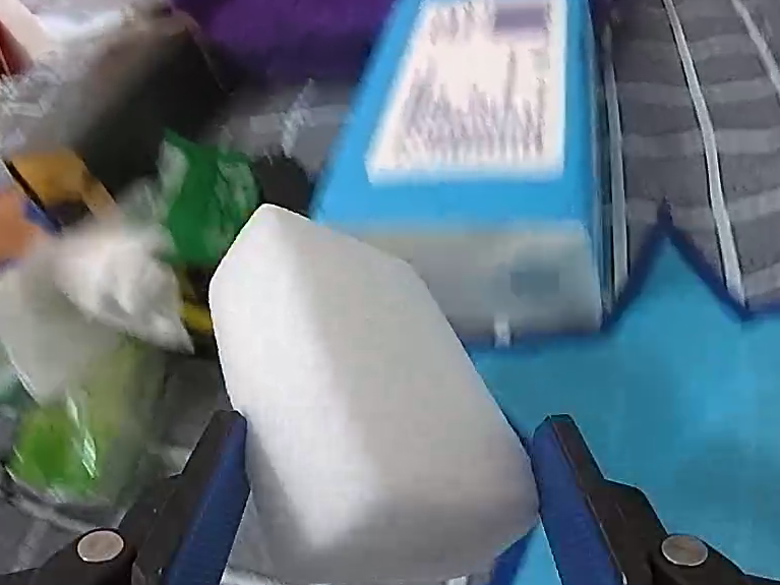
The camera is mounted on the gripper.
Input: Which way should the gripper drift, right or left, to steer clear of the blue star at pixel x=711, y=403?
Output: left
Input: Which vertical edge of the picture, left or right, is furthest from the blue star at pixel x=711, y=403?
Output: left
Input: Suppose a cable pulls the blue star at pixel x=711, y=403 and the white foam block at pixel x=388, y=467 toward the lens at the same speed. Does the white foam block at pixel x=388, y=467 arrive first?
Output: yes
Input: Someone says the blue star at pixel x=711, y=403 is nearer to the camera than the white foam block at pixel x=388, y=467. Are they right?
Output: no
